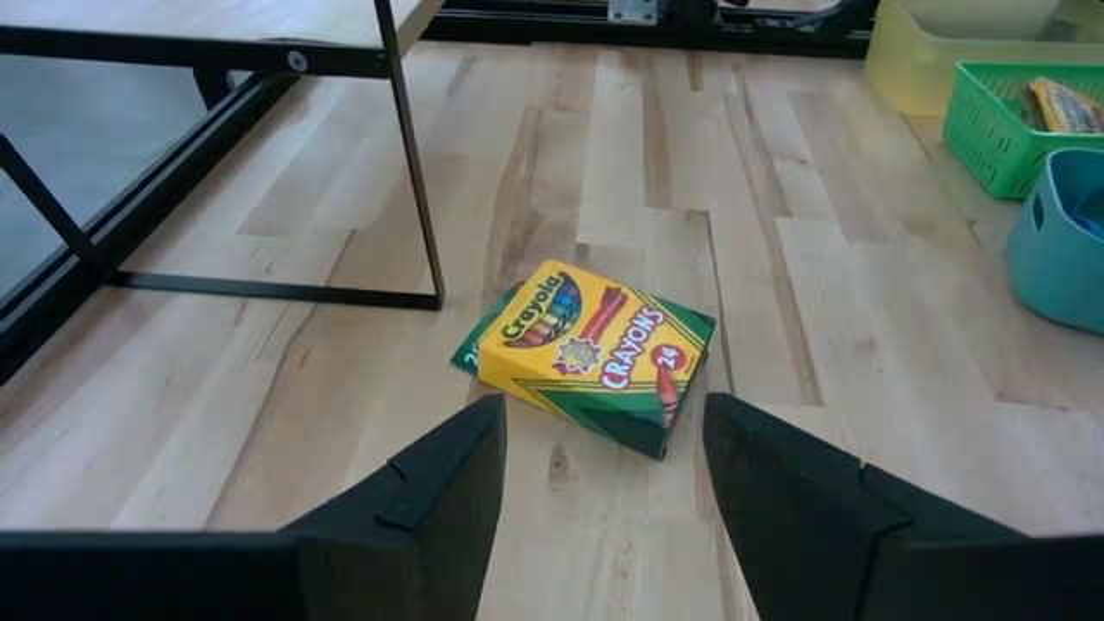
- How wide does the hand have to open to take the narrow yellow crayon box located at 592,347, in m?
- 0.096 m
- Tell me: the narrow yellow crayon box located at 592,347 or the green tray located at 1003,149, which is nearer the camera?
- the narrow yellow crayon box
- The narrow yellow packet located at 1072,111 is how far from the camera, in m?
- 0.389 m
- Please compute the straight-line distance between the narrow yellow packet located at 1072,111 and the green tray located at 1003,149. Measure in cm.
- 6.4 cm
